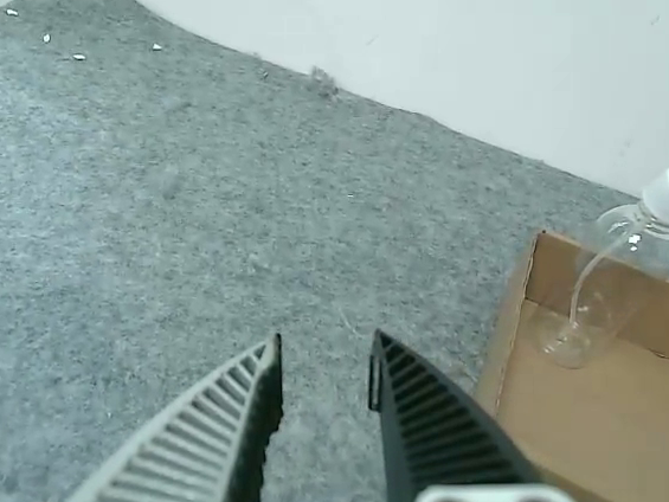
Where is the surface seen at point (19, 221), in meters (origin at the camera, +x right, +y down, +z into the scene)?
(-0.195, -0.018, 0.334)

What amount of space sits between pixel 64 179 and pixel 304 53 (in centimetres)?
28.2

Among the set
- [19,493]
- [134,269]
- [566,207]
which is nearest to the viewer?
[19,493]

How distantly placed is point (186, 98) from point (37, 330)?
24.0 cm

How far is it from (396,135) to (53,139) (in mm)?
271

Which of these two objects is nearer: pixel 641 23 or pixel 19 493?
pixel 19 493

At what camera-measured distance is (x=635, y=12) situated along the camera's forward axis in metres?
0.42

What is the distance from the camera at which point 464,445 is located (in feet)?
0.31

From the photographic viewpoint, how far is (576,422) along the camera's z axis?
308 millimetres

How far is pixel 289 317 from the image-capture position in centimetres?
31.8

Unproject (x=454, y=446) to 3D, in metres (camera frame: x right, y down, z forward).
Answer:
(0.021, 0.035, 0.094)

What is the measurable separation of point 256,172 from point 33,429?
22.5 cm

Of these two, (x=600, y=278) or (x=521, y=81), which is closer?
(x=600, y=278)

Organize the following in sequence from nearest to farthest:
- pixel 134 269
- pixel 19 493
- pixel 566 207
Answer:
1. pixel 19 493
2. pixel 134 269
3. pixel 566 207

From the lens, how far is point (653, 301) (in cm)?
33.0

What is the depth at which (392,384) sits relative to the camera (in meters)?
0.12

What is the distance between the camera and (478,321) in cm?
34.4

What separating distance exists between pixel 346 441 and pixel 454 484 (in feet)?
0.63

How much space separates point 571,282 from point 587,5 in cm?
24.2

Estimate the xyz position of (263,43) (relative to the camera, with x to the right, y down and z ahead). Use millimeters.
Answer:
(-73, -215, 561)

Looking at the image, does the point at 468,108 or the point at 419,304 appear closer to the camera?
the point at 419,304

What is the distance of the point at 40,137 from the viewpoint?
393mm

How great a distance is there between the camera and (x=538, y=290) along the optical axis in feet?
1.17
